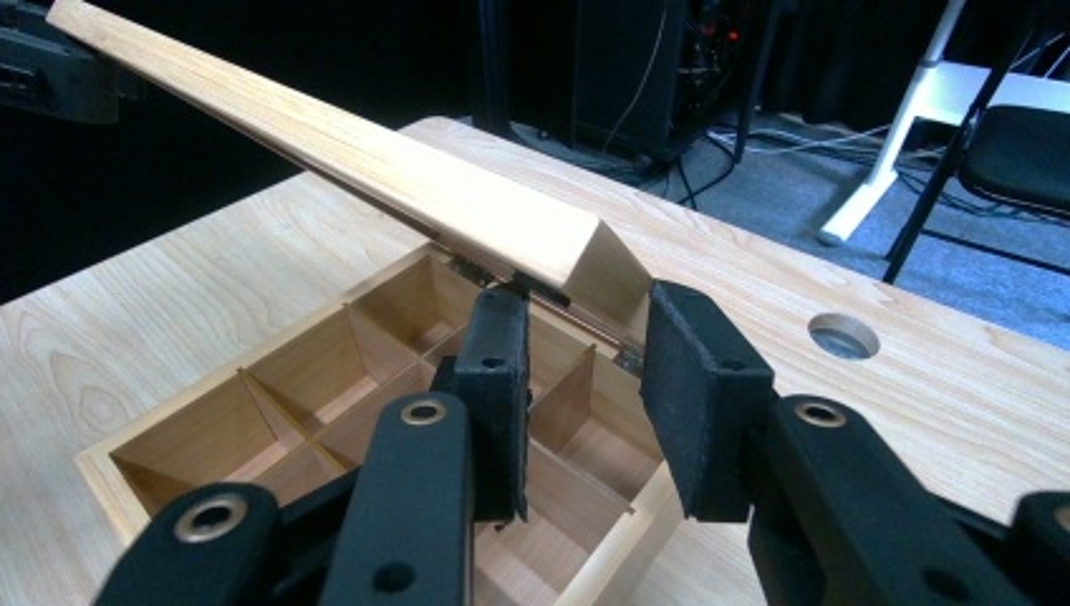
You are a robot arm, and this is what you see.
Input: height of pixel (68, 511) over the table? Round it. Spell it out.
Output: Zero centimetres
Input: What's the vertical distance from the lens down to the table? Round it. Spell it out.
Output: Thirty centimetres
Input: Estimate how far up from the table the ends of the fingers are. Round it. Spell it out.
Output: Twenty-two centimetres
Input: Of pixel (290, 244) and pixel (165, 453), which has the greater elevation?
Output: Pixel (165, 453)
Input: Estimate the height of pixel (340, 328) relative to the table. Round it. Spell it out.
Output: Six centimetres
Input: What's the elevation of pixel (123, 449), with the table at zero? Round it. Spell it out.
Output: Seven centimetres
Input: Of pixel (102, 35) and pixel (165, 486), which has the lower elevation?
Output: Pixel (165, 486)
